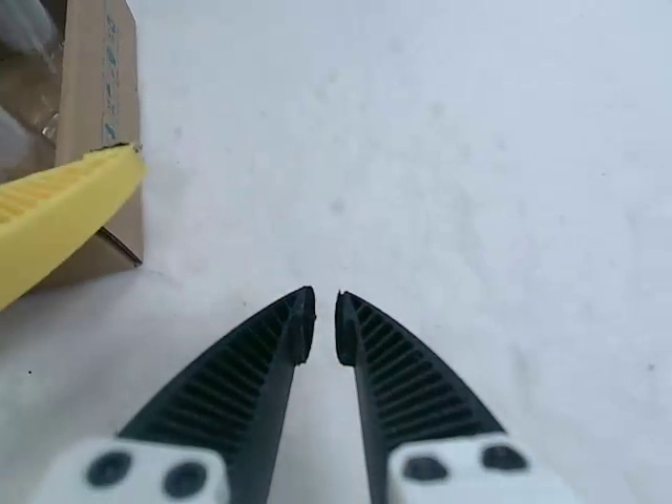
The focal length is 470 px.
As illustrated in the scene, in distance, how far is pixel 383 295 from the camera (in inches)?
7.77

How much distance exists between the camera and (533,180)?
0.22 metres

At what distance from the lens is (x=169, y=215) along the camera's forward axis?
22.7cm

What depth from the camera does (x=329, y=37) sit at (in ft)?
0.91

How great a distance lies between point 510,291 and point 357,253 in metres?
0.07

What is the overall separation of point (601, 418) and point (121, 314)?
194 millimetres

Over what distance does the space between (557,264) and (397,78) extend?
129 mm

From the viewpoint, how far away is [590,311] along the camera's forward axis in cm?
18.7

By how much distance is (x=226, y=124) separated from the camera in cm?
25.2

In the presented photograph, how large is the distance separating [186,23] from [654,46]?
10.62 inches

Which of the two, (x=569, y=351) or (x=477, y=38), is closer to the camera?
(x=569, y=351)

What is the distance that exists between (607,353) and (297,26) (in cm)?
23.9

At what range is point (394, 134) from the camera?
23.7 cm

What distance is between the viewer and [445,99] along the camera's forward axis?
245 millimetres

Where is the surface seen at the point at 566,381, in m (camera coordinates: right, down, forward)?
(0.082, 0.048, 0.175)

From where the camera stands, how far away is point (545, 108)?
23.6 cm

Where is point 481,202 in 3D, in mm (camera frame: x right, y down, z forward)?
(62, -23, 214)

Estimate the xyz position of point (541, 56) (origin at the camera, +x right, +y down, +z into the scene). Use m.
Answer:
(0.105, -0.104, 0.253)

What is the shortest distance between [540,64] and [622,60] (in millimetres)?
42

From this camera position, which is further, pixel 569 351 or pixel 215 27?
pixel 215 27

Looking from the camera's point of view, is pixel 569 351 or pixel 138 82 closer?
pixel 569 351
